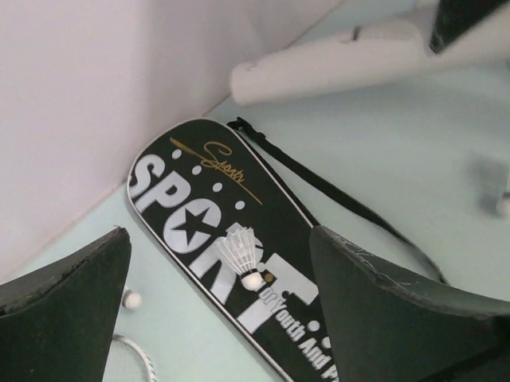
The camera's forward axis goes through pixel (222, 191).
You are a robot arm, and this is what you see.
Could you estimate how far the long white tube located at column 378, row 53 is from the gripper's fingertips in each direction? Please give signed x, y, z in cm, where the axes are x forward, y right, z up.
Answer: (20.2, 16.3, 16.0)
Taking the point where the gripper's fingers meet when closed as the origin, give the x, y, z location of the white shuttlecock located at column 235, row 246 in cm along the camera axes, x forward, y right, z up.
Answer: (35.0, 2.1, -6.2)
